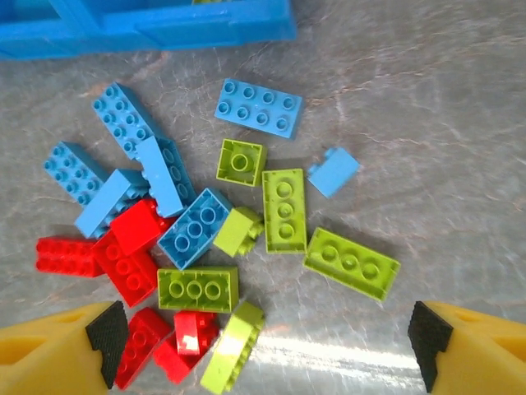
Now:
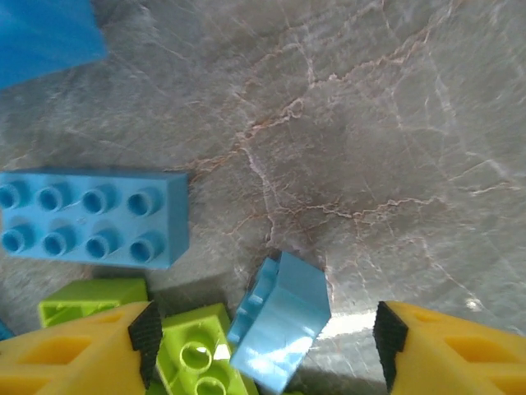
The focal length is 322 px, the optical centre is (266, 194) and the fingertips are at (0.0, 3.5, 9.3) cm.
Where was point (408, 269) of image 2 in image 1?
[401, 176]
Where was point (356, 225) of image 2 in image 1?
[381, 147]
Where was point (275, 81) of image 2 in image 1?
[360, 70]
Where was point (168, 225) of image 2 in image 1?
[296, 117]
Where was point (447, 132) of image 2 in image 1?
[435, 111]
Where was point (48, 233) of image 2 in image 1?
[241, 107]
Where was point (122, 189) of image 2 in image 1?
[281, 96]
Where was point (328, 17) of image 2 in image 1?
[392, 48]
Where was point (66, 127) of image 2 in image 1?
[254, 69]
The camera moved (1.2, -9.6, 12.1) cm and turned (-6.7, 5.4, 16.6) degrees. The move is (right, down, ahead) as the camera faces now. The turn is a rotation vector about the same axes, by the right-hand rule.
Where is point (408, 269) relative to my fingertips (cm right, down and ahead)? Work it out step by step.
In image 1: (401, 176)
Lens distortion: small
With the camera's turn undone = (401, 176) rotated by (6.7, -5.4, -16.6) degrees = (353, 106)
Parallax in y = 106 - 269 = -163 px
Pixels from centre = 106 - 194 = -88 px
Depth = (focal length * move down - pixels from centre * move ahead) / parallax = (322 * (-9.6) - (-88) * 12.1) / (-163) = (-3091.2 - (-1064.8)) / (-163) = -2026.4 / (-163) = 12.4 cm
Right of the camera = (x - centre x) * depth / focal length = (408 - 266) * 12.4 / 322 = 5.5 cm
Down from the camera = (y - centre y) * depth / focal length = (269 - 194) * 12.4 / 322 = 2.9 cm
From the fingertips = (right, down, depth) - fingertips = (5.5, 2.9, 12.4) - (0.0, 3.5, 9.3) = (5.5, -0.6, 3.1) cm
Between the fingers? no
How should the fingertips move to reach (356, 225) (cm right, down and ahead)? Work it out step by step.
In image 1: (381, 147)
Lens distortion: small
With the camera's turn undone = (381, 147) rotated by (6.7, -5.4, -16.6) degrees = (328, 83)
Parallax in y = 83 - 225 = -142 px
Pixels from centre = 83 - 194 = -111 px
Depth = (focal length * move down - pixels from centre * move ahead) / parallax = (322 * (-9.6) - (-111) * 12.1) / (-142) = (-3091.2 - (-1343.1)) / (-142) = -1748.1 / (-142) = 12.3 cm
Right of the camera = (x - centre x) * depth / focal length = (356 - 266) * 12.3 / 322 = 3.4 cm
Down from the camera = (y - centre y) * depth / focal length = (225 - 194) * 12.3 / 322 = 1.2 cm
From the fingertips = (right, down, depth) - fingertips = (3.4, 1.2, 12.3) - (0.0, 3.5, 9.3) = (3.4, -2.3, 3.0) cm
Between the fingers? no
